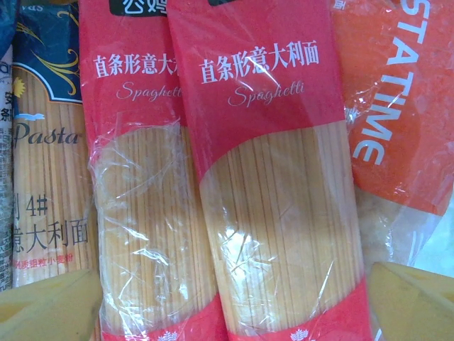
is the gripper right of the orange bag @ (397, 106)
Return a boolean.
False
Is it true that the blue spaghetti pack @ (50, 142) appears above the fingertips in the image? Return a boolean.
True
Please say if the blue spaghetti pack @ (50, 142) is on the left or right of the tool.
left
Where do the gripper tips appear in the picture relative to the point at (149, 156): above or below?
Below
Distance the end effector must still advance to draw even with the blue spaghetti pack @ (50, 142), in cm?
8.0
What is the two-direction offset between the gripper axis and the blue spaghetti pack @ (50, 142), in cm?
left by 10.4; up by 2.1
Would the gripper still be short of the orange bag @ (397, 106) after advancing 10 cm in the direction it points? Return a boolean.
False
